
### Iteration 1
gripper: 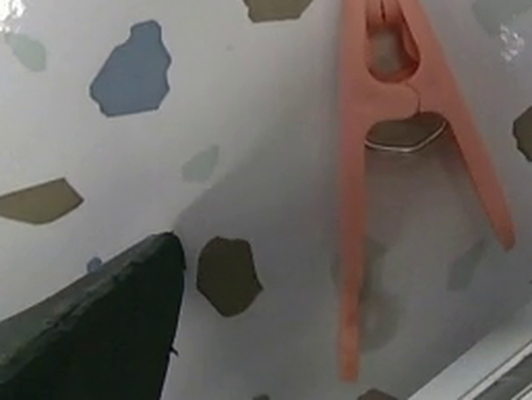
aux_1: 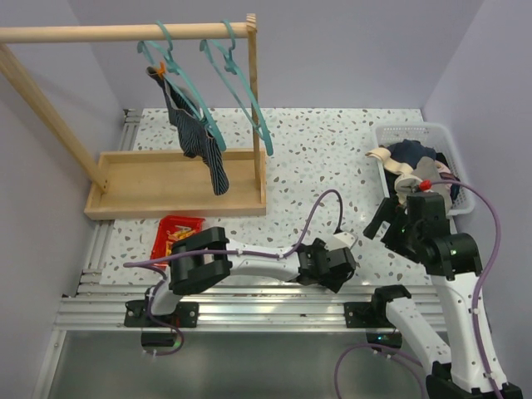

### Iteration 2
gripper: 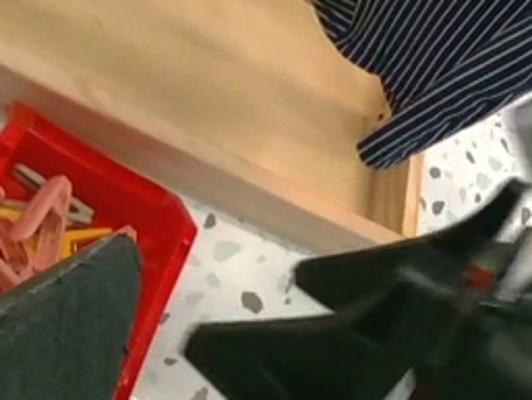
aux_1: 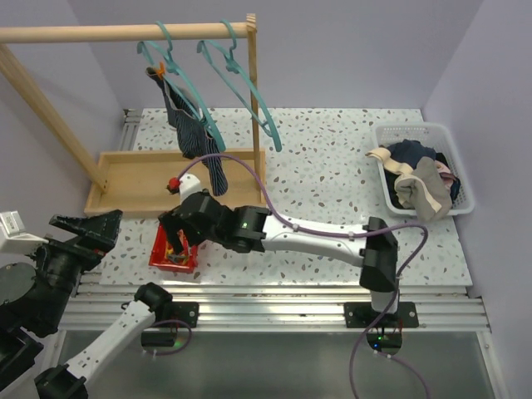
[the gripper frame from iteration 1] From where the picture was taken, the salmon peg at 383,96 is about 5.4 inches away.
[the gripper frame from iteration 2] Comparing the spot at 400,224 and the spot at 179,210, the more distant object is the spot at 400,224.
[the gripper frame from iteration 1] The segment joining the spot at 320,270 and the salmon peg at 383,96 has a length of 1.6 inches.
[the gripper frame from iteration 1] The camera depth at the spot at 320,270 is 6.3 inches.
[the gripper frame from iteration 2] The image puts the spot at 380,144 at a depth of 18.5 inches.
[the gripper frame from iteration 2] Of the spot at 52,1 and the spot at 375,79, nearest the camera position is the spot at 52,1.
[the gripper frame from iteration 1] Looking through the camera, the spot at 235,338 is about 6.5 inches away.
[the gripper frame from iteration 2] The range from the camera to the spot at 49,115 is 20.8 inches.
